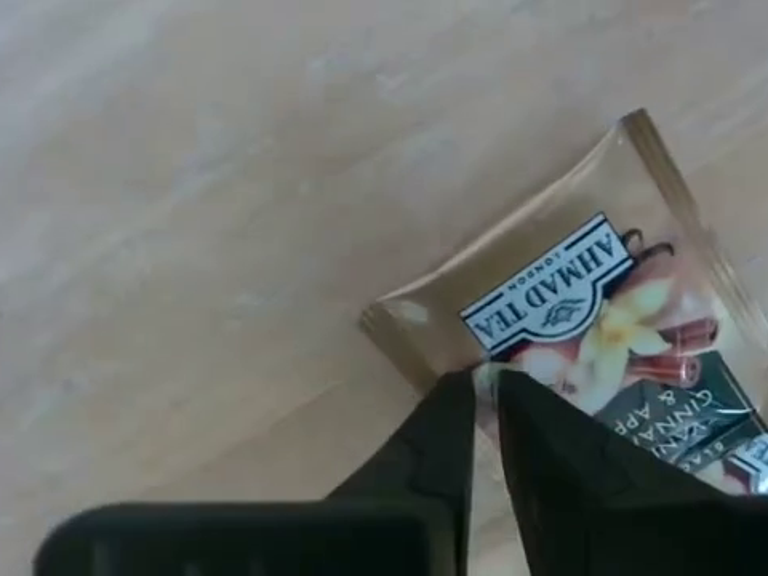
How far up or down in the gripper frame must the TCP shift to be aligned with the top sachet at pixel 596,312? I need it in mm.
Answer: up 11 millimeters
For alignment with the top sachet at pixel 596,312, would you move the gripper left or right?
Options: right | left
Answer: right
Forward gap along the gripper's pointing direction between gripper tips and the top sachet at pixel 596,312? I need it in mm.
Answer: 12 millimeters
